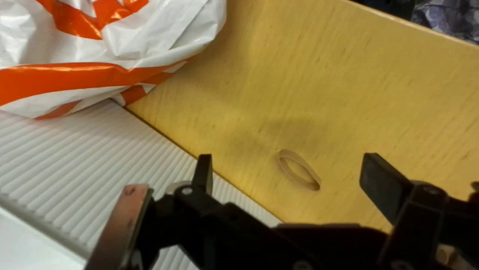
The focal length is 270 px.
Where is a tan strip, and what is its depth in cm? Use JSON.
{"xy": [286, 154], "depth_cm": 29.0}
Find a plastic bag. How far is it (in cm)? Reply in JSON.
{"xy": [90, 51], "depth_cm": 20.8}
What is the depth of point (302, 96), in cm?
26.0
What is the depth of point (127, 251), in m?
0.08
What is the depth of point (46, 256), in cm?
40.3
